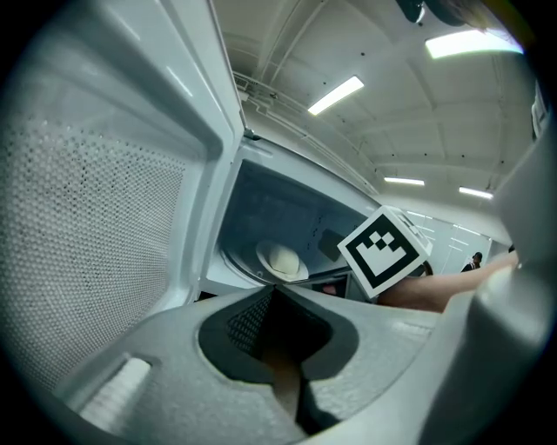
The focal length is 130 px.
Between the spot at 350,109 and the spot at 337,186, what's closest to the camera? The spot at 337,186
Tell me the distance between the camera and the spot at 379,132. 8.3 ft
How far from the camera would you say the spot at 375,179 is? 12.7 ft
